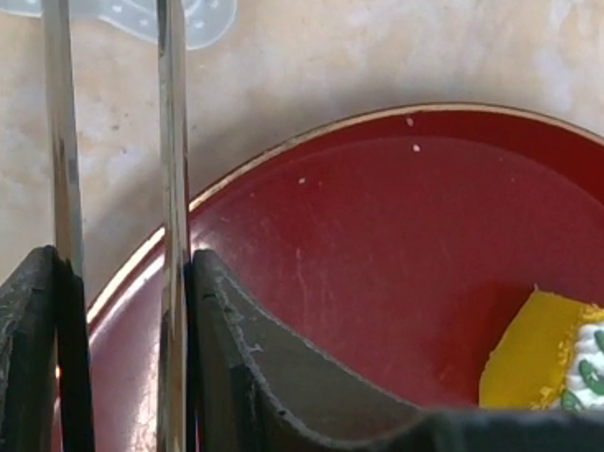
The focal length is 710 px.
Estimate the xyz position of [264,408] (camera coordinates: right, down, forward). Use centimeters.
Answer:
(-0.4, 1.9, 7.5)

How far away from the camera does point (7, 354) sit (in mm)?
86

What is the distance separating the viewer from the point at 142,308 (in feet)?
0.76

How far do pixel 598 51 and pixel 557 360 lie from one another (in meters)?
0.12

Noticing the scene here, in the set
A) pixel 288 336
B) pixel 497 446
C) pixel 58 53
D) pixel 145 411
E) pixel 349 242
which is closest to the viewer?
pixel 497 446

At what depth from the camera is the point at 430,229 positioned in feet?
0.90

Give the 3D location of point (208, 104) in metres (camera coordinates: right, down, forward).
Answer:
(-0.032, -0.041, 0.238)

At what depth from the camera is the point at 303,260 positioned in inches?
10.05

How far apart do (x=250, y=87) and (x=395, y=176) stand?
0.06 meters

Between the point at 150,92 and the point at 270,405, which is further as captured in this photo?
the point at 150,92

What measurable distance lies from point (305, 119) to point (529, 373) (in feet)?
0.39

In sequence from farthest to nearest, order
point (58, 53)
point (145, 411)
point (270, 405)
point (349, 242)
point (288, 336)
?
1. point (349, 242)
2. point (145, 411)
3. point (58, 53)
4. point (288, 336)
5. point (270, 405)

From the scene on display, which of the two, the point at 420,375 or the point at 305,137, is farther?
the point at 420,375

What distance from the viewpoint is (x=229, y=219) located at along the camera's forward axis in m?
0.24

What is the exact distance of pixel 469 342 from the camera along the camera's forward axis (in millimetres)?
288

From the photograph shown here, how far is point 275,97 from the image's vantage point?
24.8cm

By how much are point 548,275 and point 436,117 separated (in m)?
0.09

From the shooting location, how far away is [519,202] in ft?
0.95

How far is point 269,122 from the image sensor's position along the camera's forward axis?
248 mm

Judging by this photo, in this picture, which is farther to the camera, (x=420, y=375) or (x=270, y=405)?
(x=420, y=375)

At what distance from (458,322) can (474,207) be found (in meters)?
0.04

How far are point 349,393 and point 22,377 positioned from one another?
0.129 ft

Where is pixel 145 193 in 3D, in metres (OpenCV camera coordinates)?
(-0.052, -0.011, 0.232)
